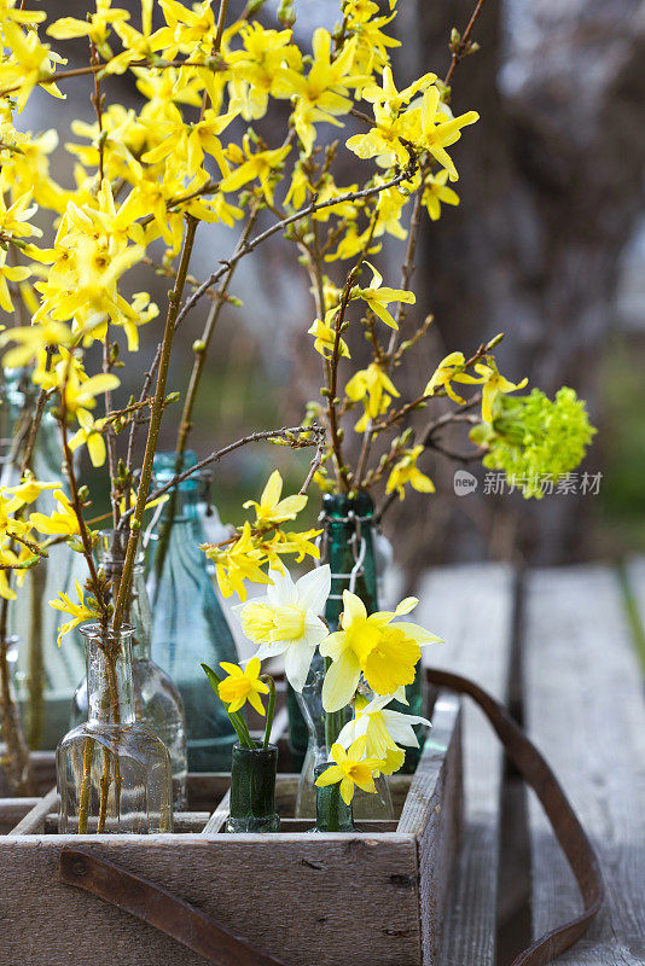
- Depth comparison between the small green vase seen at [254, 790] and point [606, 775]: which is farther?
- Point [606, 775]
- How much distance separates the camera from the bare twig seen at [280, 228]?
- ~1.15 metres
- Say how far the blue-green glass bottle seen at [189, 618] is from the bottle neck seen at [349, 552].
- ~0.16 metres
